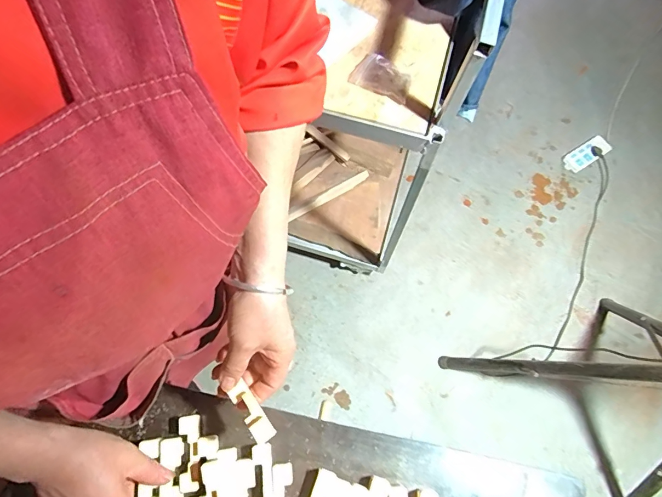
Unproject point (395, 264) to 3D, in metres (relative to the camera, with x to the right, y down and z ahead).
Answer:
(0.219, 0.053, 1.383)

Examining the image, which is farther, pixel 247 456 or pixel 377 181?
pixel 377 181

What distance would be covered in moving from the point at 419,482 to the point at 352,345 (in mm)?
810

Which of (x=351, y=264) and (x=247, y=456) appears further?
(x=351, y=264)

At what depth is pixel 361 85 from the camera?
0.658 meters

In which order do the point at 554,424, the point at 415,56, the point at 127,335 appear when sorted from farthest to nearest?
the point at 554,424, the point at 415,56, the point at 127,335

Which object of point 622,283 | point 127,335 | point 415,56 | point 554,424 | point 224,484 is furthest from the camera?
point 622,283

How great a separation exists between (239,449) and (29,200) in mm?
407

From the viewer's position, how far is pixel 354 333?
1.297 m

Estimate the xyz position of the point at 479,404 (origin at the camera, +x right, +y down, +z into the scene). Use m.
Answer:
(0.453, 0.474, 1.242)

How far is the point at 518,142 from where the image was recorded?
5.100 feet

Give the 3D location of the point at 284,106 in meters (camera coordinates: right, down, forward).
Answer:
(-0.041, -0.126, 0.362)

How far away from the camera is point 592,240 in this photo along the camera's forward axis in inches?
56.55

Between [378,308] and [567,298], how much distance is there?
63.7cm

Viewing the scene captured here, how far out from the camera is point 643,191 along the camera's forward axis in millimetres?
1511

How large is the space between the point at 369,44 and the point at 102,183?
0.628m

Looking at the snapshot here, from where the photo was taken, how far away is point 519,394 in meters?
1.262

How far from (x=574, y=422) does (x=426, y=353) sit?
0.485 m

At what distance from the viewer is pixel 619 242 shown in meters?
1.435

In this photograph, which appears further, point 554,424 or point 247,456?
point 554,424

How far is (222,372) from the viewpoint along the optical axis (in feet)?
1.329

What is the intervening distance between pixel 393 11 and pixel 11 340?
30.00 inches

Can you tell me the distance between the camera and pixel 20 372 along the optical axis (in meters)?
0.204
